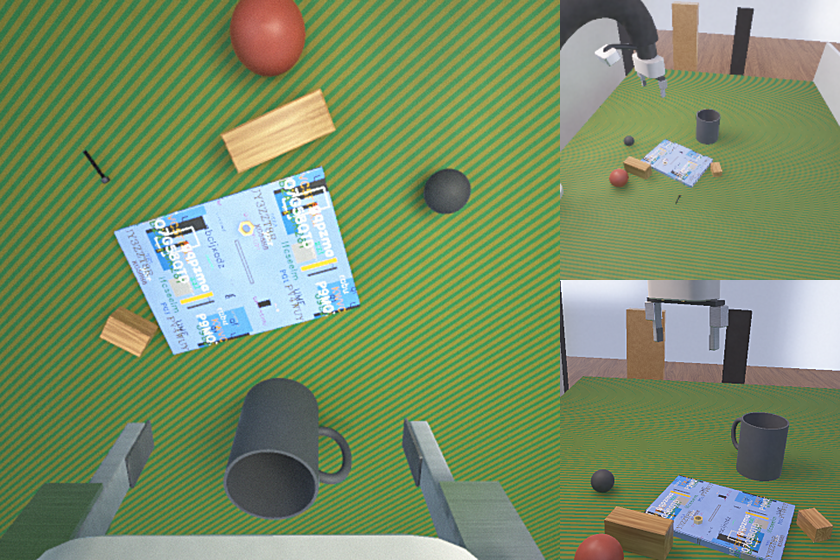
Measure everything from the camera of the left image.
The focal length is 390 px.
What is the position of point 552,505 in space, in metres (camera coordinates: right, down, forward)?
(0.358, 0.296, 0.492)

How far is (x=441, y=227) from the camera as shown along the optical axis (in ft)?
1.224

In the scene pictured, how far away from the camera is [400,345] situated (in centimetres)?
42.5

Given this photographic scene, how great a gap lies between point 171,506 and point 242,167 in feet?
1.578

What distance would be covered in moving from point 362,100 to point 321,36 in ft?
0.201

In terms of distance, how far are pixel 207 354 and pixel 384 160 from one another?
28.2 centimetres

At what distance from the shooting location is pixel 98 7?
333 mm

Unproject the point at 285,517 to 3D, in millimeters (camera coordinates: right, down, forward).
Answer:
(6, 235, 386)

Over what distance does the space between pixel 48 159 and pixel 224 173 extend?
16.9cm

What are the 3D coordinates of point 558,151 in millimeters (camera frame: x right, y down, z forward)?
(251, -116, 338)

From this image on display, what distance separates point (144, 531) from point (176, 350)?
1.063 ft

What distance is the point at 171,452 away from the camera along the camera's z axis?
0.512 m

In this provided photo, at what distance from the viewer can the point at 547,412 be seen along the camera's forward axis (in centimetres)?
44.0

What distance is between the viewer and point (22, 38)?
34.8cm

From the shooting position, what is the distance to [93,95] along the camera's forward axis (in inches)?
14.16

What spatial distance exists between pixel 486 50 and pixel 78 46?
34.6 centimetres

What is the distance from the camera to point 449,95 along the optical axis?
331 millimetres

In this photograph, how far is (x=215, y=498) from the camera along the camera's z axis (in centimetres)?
53.7
